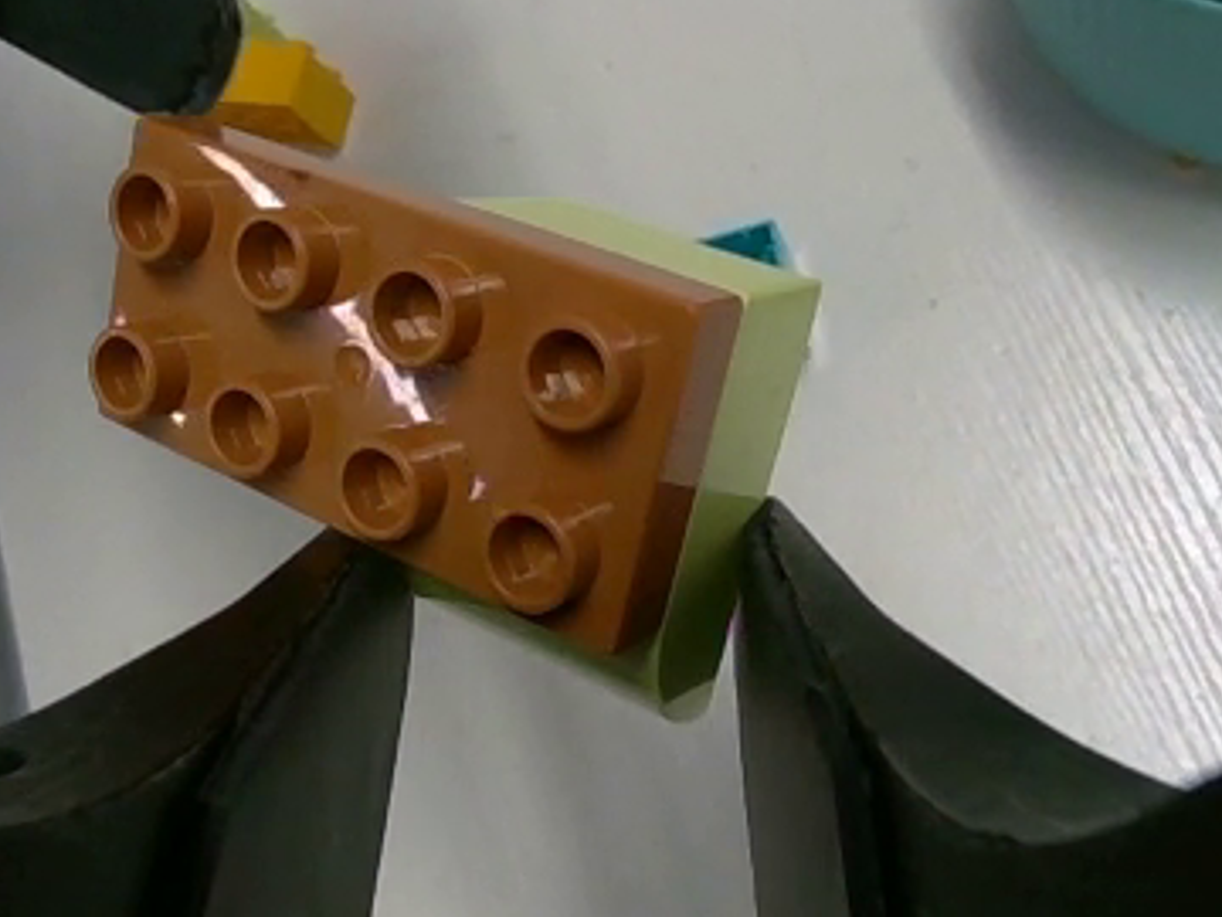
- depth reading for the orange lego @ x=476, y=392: 11.3 cm
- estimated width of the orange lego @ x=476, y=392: 3.0 cm
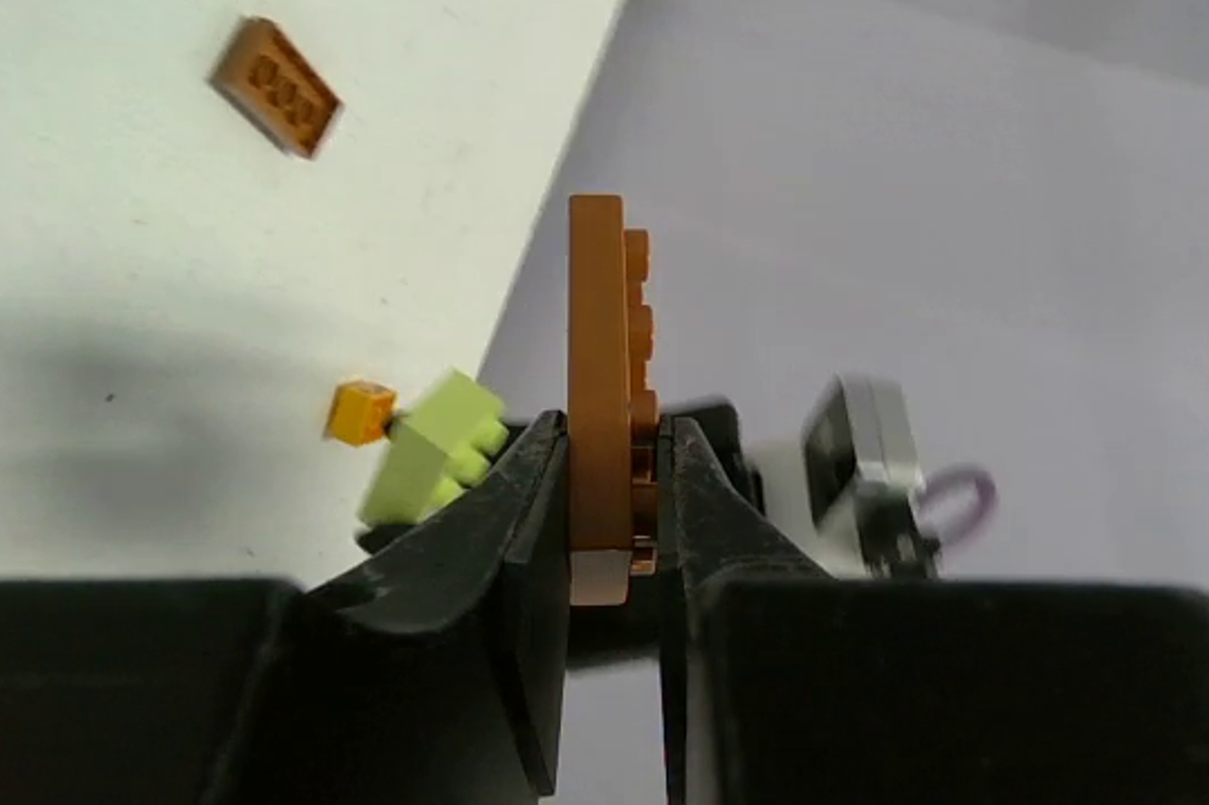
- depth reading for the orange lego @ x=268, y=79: 36.3 cm
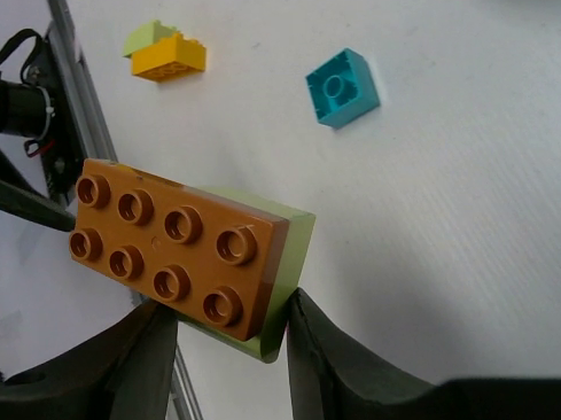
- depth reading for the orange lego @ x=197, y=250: 11.3 cm
